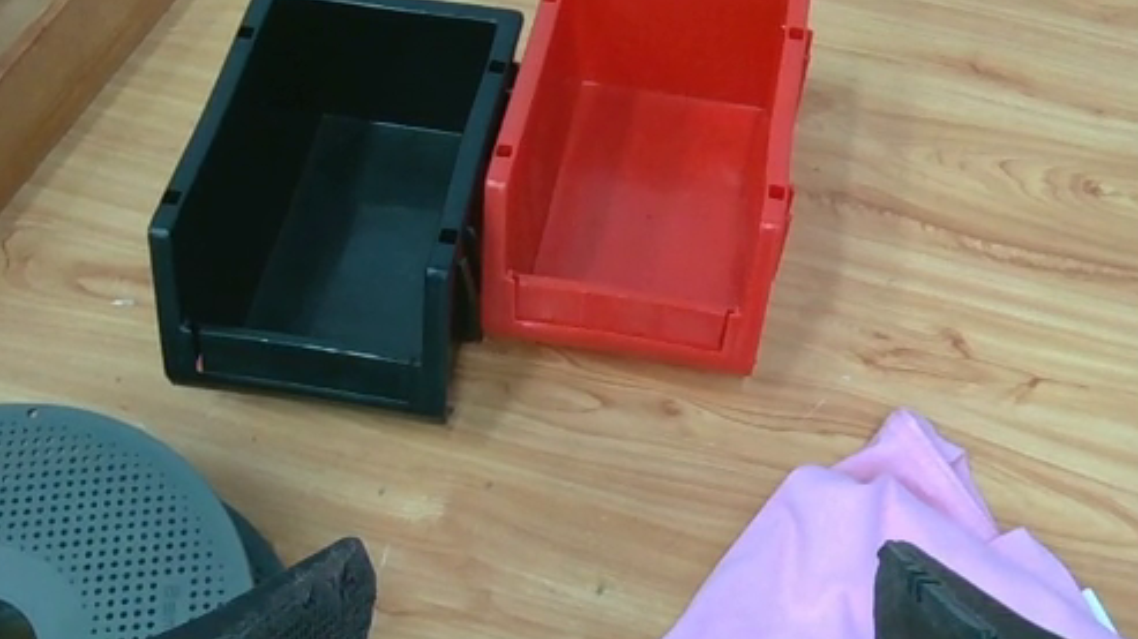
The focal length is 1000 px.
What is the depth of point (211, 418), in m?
0.439
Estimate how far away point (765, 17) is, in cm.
46.4
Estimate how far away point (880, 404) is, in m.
0.456
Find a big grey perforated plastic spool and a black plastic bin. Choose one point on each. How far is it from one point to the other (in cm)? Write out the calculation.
Big grey perforated plastic spool: pixel (24, 506), depth ~ 34.9 cm
Black plastic bin: pixel (317, 257), depth ~ 47.2 cm
Offset across the image ~ 12.6 cm
Depth offset = 47.2 - 34.9 = 12.3 cm
Total distance = sqrt(offset across the image**2 + depth offset**2) = sqrt(12.6**2 + 12.3**2) = 17.6 cm
